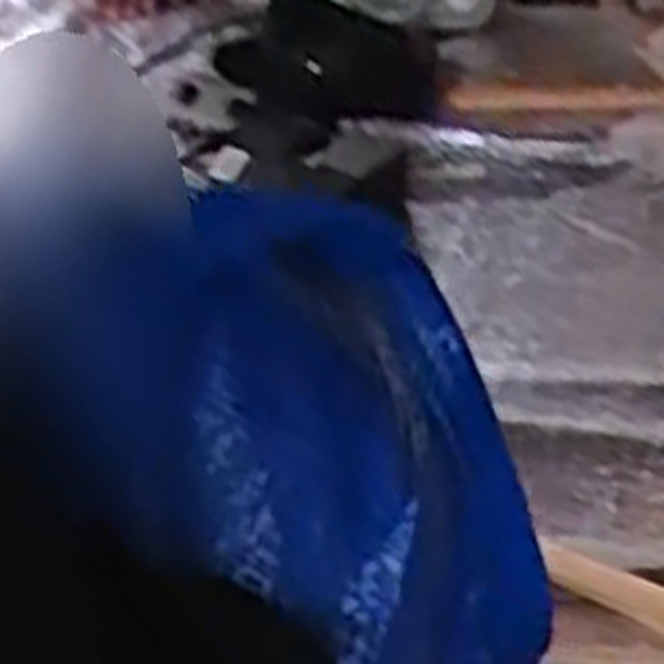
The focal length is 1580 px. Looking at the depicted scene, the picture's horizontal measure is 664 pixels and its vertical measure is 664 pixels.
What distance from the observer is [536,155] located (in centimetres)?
122.3

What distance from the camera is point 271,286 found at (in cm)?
30.7

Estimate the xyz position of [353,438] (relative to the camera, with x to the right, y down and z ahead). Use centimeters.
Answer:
(0.4, 2.1, 31.0)

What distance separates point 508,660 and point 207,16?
120.1cm

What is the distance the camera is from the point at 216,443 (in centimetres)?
29.9

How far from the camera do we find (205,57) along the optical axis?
4.692 ft

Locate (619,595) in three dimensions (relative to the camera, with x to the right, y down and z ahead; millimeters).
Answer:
(150, 137, 814)

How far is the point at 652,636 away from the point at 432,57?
0.72 meters

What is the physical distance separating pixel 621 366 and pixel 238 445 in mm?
728

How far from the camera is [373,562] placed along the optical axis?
1.027 ft

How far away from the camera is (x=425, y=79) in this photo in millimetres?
1355

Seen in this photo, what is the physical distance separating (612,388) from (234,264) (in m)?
0.69

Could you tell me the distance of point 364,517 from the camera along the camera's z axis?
31.0 cm

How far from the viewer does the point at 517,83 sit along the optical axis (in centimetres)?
135.4

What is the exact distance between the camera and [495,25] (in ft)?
4.80

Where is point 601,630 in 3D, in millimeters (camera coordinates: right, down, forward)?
(138, 153, 798)
